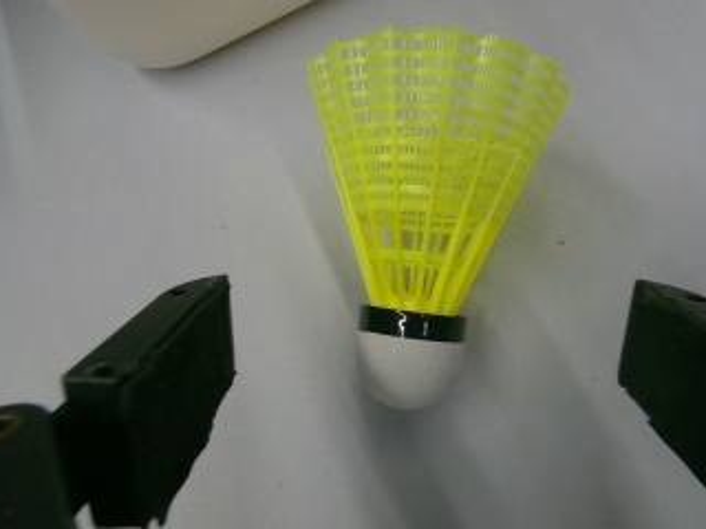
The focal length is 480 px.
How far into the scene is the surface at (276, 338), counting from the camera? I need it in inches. 5.6 inches
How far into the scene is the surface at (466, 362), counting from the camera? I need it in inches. 5.0 inches
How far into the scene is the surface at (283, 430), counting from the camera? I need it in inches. 5.2 inches
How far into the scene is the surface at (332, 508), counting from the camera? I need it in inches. 4.9 inches
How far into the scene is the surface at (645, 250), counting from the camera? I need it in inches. 5.0 inches
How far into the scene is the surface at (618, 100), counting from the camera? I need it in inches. 5.7 inches
